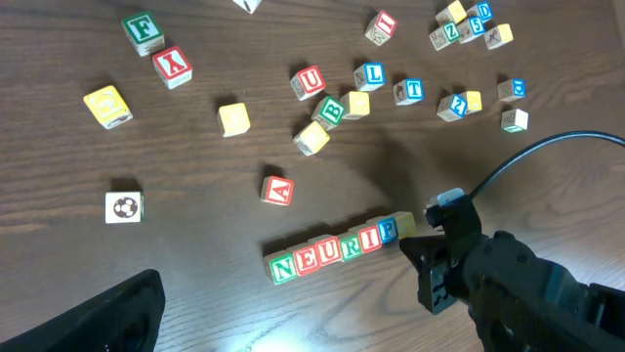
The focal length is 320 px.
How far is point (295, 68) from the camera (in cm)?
43.0
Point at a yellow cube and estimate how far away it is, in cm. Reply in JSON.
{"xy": [232, 118], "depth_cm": 36.5}
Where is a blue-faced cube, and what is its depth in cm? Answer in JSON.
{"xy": [369, 77], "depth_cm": 43.6}
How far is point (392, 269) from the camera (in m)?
0.464
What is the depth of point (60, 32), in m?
0.334
